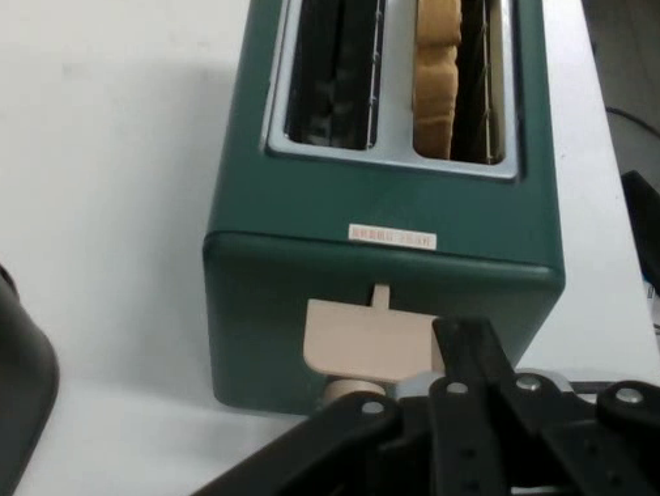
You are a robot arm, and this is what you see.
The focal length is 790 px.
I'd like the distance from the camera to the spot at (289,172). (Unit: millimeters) The spot at (289,172) is at a depth of 279 mm.
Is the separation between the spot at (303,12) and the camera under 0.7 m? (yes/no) Yes
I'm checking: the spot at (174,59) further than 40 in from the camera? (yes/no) No
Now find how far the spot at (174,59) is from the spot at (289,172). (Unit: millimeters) Measured point to point, the spot at (289,172) and the spot at (174,59) are 297 mm apart.
